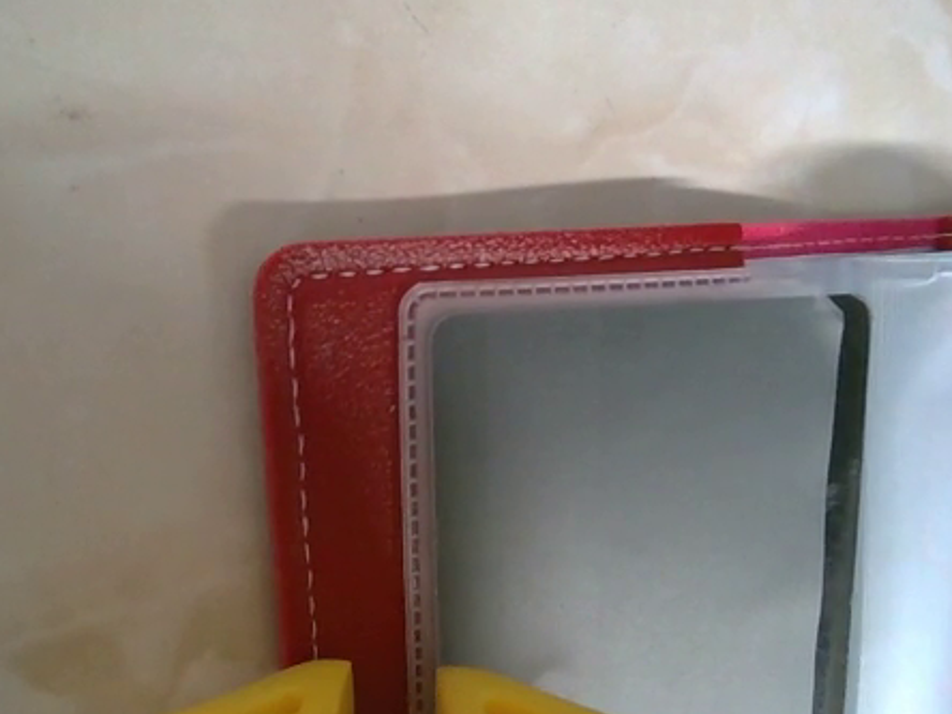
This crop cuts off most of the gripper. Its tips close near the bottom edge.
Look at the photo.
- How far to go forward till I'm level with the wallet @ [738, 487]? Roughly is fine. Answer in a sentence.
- Along the tool axis, the wallet @ [738, 487] sits beyond the tool tip by 1 in.
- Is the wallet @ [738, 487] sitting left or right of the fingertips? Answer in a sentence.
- With respect to the fingers, the wallet @ [738, 487] is located on the right.
